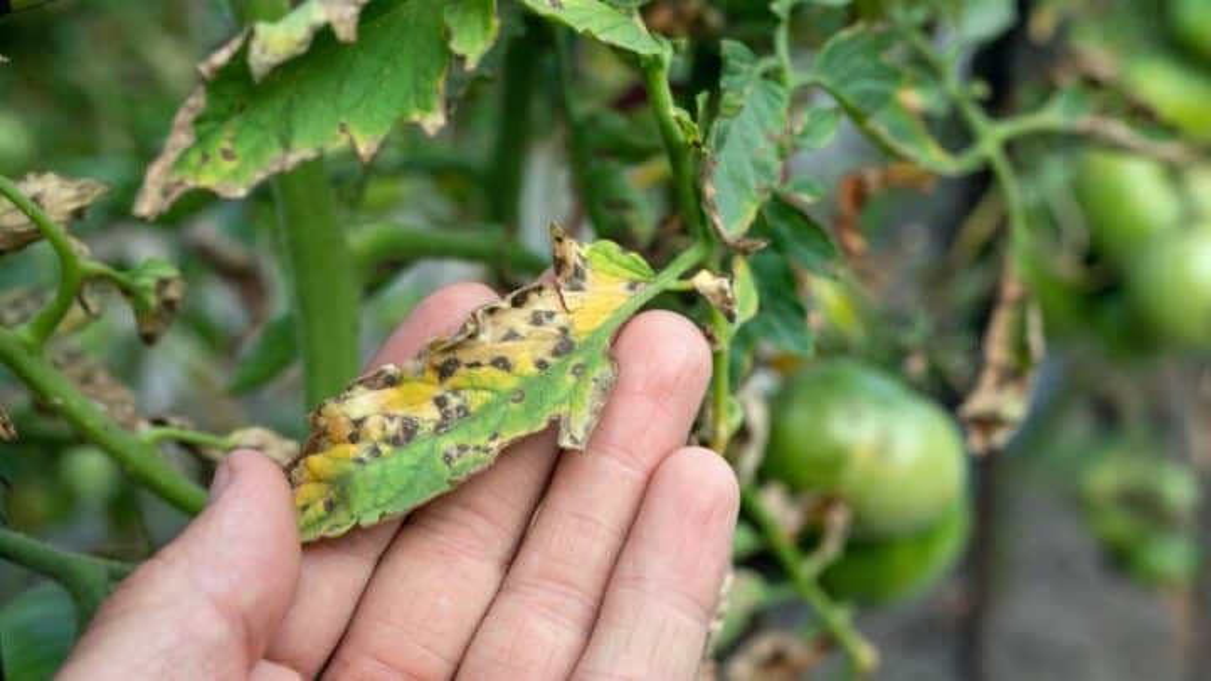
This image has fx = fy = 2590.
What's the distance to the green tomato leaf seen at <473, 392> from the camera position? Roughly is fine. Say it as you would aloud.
fifty-one centimetres
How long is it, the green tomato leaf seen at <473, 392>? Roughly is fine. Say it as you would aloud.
eight centimetres
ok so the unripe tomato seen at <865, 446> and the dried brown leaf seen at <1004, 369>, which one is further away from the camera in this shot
the unripe tomato
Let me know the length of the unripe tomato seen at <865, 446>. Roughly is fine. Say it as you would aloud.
six centimetres
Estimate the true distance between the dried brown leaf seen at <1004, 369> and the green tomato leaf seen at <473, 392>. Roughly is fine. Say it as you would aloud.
twenty centimetres
